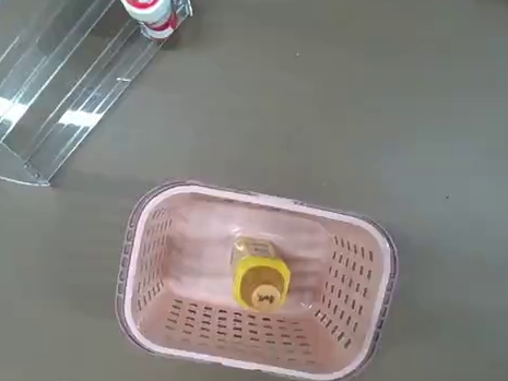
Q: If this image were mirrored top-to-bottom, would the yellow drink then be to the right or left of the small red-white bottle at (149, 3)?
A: right
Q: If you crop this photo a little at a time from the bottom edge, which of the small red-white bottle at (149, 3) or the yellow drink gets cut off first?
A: the yellow drink
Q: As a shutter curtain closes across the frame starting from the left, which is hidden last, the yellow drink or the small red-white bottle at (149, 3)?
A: the yellow drink
